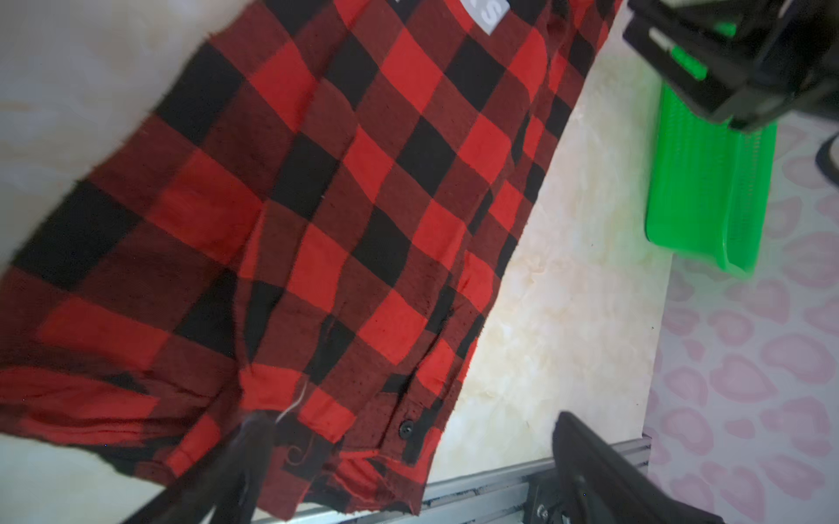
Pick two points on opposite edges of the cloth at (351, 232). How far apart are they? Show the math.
Actual size ≈ 25.8 cm
Opposite edges: (124, 143), (497, 290)
Size in the image = √((497 − 124)² + (290 − 143)²) = 401 px
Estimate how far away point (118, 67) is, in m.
0.13
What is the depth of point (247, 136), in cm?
15.5
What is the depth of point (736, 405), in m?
0.50
